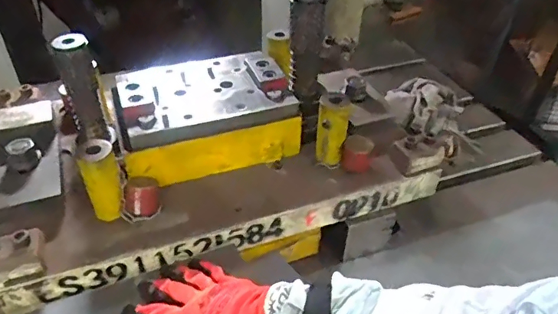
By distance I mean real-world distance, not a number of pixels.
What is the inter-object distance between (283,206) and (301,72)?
0.197m

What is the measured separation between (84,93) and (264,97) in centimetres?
22.6

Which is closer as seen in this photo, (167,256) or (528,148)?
(167,256)

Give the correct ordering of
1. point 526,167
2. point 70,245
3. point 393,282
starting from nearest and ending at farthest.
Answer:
1. point 70,245
2. point 393,282
3. point 526,167

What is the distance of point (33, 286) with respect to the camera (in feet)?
1.706

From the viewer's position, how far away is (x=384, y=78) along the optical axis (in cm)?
111.6

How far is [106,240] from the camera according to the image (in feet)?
1.810

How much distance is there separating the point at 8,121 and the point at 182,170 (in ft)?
0.818

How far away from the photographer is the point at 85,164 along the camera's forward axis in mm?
531

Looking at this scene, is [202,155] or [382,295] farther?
[202,155]

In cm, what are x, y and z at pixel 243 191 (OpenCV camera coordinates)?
(-4.8, 4.5, 63.3)

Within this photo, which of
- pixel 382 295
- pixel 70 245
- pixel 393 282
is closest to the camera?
pixel 382 295

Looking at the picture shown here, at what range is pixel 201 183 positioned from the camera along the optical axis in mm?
625

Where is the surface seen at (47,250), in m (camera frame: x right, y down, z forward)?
(-0.266, 0.108, 0.546)

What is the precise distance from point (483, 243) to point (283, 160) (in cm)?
33.9

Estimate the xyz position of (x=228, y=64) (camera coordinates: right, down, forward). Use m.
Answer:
(-0.074, -0.136, 0.702)

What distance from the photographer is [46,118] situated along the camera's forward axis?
66.3cm

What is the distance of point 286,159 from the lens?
672mm

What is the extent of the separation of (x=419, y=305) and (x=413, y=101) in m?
0.608

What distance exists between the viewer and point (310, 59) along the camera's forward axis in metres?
0.676

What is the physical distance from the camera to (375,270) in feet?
2.269

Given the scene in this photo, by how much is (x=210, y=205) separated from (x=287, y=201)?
4.12 inches

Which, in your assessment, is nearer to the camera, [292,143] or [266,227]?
[266,227]
